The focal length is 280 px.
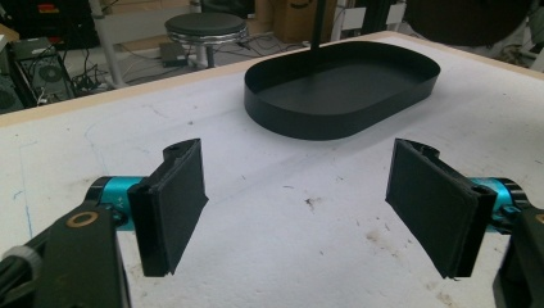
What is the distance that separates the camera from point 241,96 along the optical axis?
0.348m

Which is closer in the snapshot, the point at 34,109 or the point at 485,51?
the point at 34,109

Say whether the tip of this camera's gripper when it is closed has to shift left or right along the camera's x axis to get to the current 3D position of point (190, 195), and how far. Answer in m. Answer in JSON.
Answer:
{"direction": "left", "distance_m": 0.036}

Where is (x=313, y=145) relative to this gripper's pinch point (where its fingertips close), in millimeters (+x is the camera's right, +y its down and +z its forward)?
(31, -16, 161)

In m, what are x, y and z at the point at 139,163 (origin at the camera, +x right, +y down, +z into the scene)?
(-0.116, 0.008, 0.243)

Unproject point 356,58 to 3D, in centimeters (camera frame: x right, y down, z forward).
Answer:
(14.0, -16.0, 46.3)

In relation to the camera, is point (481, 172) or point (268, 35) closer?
point (481, 172)

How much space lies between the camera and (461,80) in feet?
1.400

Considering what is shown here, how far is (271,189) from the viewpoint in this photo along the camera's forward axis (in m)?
0.226

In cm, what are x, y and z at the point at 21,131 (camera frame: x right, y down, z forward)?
(-24.7, -2.2, 27.1)

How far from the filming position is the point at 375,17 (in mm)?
1298

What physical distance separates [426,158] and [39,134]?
33.1 cm

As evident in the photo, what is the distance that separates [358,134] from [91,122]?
0.280 meters

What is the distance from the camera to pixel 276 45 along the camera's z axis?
2.514m

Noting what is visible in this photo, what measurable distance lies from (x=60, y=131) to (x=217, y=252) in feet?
0.710

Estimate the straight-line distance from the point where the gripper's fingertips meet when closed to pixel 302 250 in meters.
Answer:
0.090

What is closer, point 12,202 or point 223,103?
point 12,202

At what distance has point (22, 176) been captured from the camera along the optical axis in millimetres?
224

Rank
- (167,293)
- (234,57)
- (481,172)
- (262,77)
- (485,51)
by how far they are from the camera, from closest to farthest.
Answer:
(167,293), (481,172), (262,77), (234,57), (485,51)

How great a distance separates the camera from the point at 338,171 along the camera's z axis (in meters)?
0.247

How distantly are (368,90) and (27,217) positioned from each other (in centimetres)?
38.2

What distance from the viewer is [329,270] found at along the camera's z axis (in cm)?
17.3

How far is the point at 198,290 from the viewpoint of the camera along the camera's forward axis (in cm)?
16.0

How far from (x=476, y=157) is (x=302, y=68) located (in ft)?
0.803

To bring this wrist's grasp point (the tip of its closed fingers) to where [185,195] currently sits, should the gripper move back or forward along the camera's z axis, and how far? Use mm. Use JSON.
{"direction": "back", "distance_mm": 26}

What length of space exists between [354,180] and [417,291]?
0.316 feet

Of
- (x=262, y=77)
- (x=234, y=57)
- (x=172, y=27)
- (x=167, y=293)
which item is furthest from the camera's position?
(x=234, y=57)
